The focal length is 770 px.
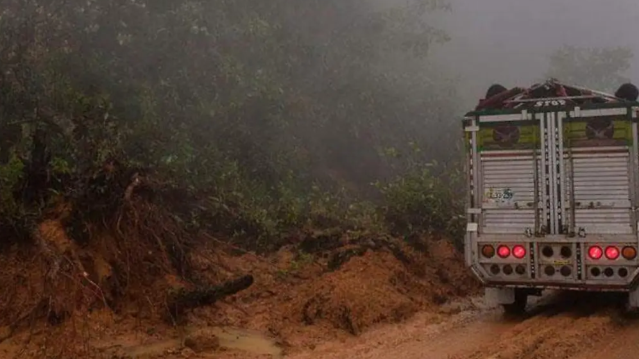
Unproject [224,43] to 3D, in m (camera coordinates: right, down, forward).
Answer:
(-2.17, -3.12, 17.45)

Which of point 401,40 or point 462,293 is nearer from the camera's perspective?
point 462,293

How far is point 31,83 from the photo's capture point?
40.1ft

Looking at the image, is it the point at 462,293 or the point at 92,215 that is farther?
the point at 462,293

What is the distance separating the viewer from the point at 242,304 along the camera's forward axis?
989 cm

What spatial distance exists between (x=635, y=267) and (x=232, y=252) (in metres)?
5.26

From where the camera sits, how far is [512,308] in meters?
10.5

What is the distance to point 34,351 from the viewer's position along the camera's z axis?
299 inches

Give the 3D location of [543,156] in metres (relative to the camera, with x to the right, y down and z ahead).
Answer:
(2.64, -0.29, 9.74)

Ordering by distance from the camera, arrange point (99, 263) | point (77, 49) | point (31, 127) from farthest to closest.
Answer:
point (77, 49) > point (31, 127) > point (99, 263)

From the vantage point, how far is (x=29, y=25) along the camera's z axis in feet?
43.0

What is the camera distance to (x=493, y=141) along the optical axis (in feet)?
32.9

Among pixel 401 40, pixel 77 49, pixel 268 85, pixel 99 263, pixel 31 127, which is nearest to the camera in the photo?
pixel 99 263

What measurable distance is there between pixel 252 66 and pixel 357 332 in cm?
996

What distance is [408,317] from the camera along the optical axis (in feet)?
33.7

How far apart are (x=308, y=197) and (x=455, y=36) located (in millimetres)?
31408

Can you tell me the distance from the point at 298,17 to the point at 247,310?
44.4 ft

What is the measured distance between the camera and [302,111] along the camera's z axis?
62.1 feet

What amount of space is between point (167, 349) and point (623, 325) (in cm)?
524

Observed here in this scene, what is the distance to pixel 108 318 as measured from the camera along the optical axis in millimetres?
8618

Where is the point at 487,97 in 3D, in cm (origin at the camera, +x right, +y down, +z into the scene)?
(230, -115, 1116)

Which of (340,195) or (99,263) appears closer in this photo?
(99,263)

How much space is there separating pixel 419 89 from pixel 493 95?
12910 millimetres
